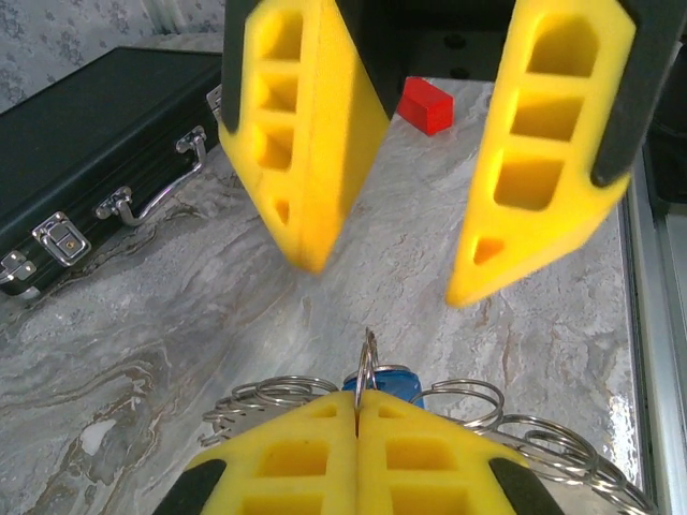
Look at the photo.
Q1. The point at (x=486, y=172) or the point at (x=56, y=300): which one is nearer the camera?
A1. point at (x=486, y=172)

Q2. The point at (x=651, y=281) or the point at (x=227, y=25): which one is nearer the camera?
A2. point at (x=227, y=25)

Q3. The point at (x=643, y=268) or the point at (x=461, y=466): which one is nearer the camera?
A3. point at (x=461, y=466)

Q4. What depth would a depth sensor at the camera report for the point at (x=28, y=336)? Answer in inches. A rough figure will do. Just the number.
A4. 12

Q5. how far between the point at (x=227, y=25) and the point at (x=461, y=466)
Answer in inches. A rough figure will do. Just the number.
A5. 4

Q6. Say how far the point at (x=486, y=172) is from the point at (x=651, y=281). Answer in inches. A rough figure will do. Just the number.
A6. 10

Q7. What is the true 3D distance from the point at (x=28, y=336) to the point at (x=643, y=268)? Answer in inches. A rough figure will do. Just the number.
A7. 17

